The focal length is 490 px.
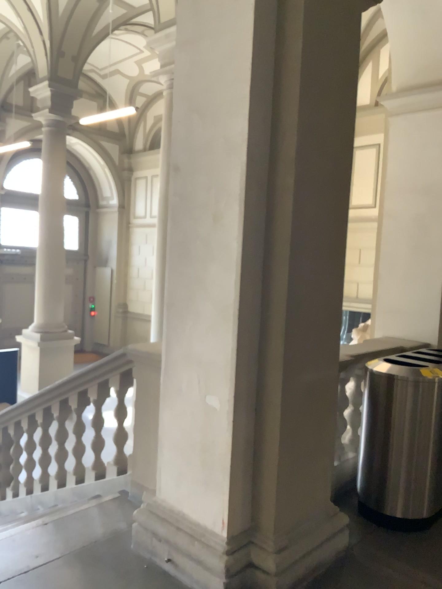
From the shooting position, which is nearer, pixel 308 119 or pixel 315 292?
pixel 308 119

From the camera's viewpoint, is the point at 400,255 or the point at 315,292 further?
the point at 400,255

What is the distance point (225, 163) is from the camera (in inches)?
94.0

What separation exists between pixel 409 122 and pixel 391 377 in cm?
250

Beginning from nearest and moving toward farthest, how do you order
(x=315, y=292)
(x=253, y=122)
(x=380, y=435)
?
(x=253, y=122), (x=315, y=292), (x=380, y=435)

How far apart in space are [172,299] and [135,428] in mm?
1045

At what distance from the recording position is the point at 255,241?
2441 mm

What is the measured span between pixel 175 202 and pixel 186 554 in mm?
1809

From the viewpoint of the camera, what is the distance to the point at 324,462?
2711 millimetres

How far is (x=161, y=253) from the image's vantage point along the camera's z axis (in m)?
2.69

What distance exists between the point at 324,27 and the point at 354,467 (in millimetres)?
2792

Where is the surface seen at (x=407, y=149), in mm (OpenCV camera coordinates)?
(1671, -1236, 4406)

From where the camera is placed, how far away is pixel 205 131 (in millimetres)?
2492

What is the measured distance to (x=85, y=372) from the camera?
3.75 m

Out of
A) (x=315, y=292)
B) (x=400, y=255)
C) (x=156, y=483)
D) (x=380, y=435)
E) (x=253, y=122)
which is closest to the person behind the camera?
(x=253, y=122)

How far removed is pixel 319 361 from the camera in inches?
105

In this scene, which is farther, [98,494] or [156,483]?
[98,494]

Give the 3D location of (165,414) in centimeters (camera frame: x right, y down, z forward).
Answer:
(-30, 69, 270)

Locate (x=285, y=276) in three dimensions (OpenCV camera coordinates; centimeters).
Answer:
(32, -6, 240)

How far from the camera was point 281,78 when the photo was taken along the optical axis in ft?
7.86

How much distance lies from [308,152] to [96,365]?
7.28ft

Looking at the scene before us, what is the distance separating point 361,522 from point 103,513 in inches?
64.5

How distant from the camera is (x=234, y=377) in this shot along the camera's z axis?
7.79 feet
